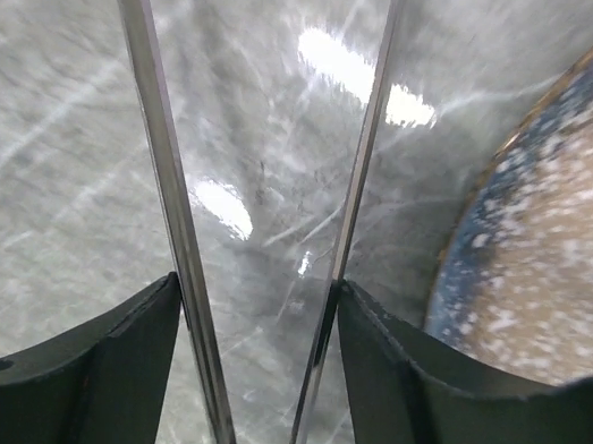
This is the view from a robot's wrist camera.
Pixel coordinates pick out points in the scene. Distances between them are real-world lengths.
[INFO] dist the point at (x=278, y=158) to the point at (x=488, y=355): 11 cm
[INFO] dist the point at (x=23, y=147) to the point at (x=239, y=269): 12 cm
[INFO] dist the point at (x=196, y=376) to the point at (x=152, y=402): 9 cm
[INFO] the point at (x=488, y=355) camera depth: 17 cm
[INFO] the point at (x=23, y=147) z-depth: 20 cm
[INFO] depth to the point at (x=239, y=269): 19 cm
